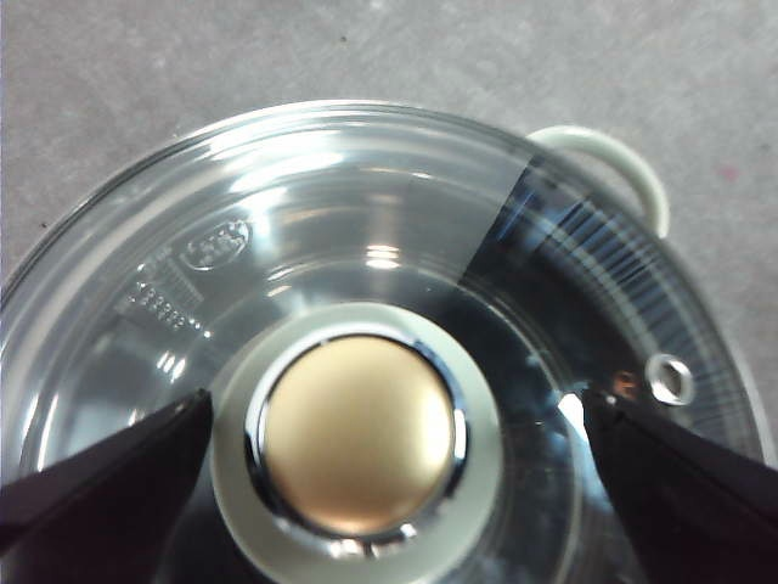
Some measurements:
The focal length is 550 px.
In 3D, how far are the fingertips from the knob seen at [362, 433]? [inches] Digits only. 0.9
